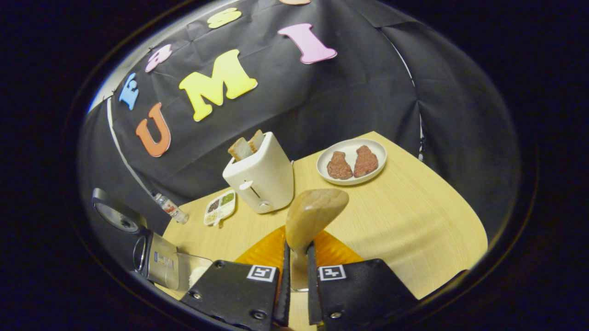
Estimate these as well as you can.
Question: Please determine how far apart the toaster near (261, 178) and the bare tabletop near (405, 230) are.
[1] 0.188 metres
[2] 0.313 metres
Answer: [2]

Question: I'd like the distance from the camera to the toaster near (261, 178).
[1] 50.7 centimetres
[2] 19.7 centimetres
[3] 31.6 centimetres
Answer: [3]

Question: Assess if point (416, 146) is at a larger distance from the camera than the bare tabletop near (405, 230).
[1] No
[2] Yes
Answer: [2]

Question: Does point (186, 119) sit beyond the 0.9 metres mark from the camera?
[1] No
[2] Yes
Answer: [1]

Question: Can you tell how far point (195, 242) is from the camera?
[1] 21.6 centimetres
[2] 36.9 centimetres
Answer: [2]

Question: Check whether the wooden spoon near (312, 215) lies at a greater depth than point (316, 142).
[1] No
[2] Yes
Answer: [1]

